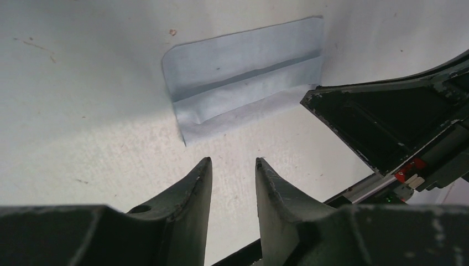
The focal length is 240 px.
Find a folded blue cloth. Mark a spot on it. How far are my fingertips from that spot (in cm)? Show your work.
Where the fingertips would meet: pixel (233, 162), depth ≈ 14.9 cm
Folded blue cloth: pixel (244, 72), depth ≈ 18.1 cm
Forward = object depth − fingertip depth = 18.1 − 14.9 = 3.2 cm
Right of the fingertips ≈ 0.8 cm
Down from the fingertips ≈ -6.4 cm
Straight-line distance = √(forward² + right² + down²) = √(3.2² + 0.8² + (-6.4)²) = 7.2 cm
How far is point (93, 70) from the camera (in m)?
0.135
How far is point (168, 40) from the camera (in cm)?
14.6
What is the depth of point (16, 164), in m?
0.138
